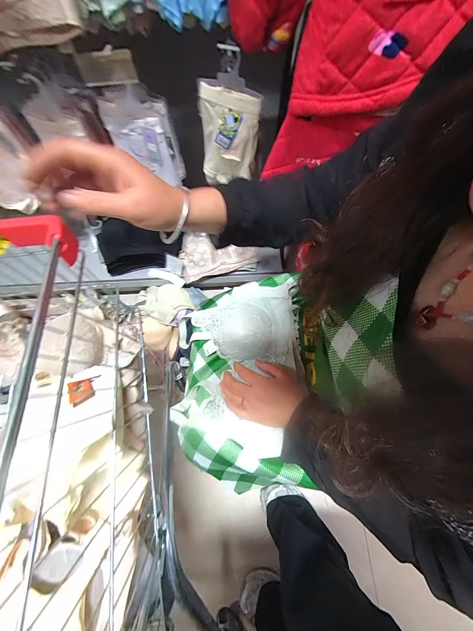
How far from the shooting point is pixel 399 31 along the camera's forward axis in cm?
27.2

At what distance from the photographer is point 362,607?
38.0 cm

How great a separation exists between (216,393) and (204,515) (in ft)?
1.99

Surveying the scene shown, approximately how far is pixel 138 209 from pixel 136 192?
1.5cm

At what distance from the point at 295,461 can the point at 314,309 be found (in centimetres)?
26.3

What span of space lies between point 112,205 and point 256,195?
174 millimetres

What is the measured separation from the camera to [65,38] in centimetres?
39.8

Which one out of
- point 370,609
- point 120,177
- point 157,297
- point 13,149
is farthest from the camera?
point 157,297

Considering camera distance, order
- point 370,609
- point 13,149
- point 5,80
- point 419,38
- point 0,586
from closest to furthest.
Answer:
point 419,38, point 0,586, point 370,609, point 5,80, point 13,149

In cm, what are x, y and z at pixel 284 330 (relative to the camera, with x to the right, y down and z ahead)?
(8.8, 2.8, 43.8)

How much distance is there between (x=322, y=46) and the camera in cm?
29.6

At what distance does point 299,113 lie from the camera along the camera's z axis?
0.36 metres

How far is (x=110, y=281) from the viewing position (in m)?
0.93

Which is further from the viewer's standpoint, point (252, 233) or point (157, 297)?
point (157, 297)

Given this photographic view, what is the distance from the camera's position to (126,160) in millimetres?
216

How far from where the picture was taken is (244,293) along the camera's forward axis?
477 mm

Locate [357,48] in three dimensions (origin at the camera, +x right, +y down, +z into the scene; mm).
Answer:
(146, -321, 286)

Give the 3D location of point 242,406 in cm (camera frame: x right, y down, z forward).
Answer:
(1.0, 14.7, 38.5)

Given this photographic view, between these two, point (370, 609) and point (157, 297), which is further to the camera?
point (157, 297)

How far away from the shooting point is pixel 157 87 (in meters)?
0.60

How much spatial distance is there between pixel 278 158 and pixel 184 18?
27.1 cm

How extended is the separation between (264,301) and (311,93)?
31.4cm

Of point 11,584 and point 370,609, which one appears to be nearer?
point 11,584
